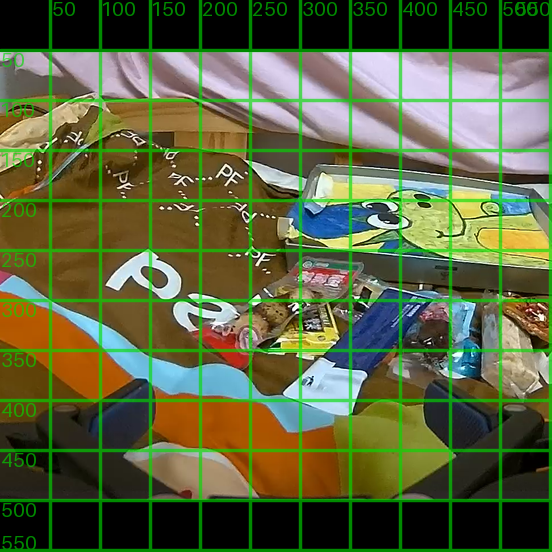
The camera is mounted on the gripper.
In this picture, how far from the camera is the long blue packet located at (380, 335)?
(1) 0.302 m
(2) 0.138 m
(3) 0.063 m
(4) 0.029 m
(1) 0.302 m
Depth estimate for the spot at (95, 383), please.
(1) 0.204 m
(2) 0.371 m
(1) 0.204 m
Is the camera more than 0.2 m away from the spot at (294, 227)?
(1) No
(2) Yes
(2) Yes
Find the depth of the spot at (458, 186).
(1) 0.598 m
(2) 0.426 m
(1) 0.598 m
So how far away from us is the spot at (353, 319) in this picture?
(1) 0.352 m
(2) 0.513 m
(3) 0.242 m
(1) 0.352 m
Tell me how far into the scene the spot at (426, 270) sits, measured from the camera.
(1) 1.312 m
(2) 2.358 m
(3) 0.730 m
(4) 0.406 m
(4) 0.406 m
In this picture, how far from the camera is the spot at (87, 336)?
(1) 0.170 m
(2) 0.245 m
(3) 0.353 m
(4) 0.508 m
(2) 0.245 m
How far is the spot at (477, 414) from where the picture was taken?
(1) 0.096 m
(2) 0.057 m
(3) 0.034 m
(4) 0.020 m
(1) 0.096 m
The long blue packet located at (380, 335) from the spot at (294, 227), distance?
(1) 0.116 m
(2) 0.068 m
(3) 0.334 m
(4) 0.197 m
(4) 0.197 m
